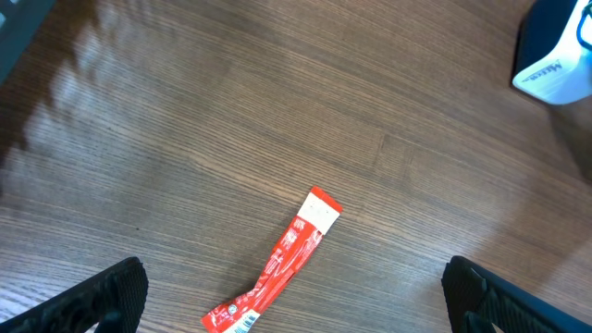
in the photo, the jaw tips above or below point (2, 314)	above
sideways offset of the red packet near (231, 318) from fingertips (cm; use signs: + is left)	5.1
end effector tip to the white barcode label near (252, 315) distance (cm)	17.3
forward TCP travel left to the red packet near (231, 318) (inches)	3.6
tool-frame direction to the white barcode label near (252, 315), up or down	down
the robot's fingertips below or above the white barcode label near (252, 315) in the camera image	above
